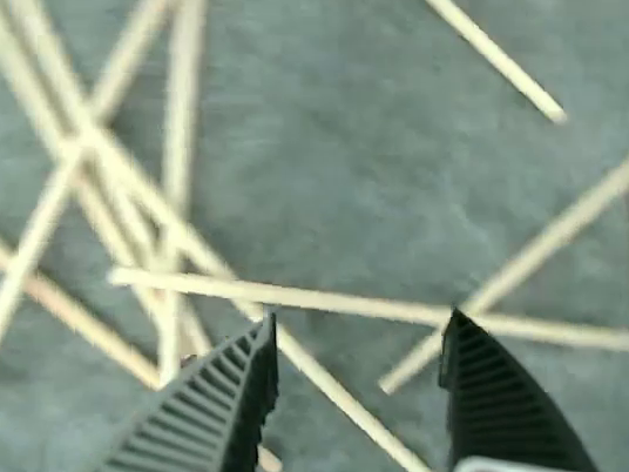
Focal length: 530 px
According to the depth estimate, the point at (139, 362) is 172 millimeters from the camera.
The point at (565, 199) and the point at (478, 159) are 33 millimeters apart.
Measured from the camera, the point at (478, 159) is 178 millimeters away.
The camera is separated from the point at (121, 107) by 170 millimeters.
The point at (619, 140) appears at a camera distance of 180 millimeters.
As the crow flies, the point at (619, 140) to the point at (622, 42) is 33 millimeters.
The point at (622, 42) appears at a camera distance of 180 millimeters.
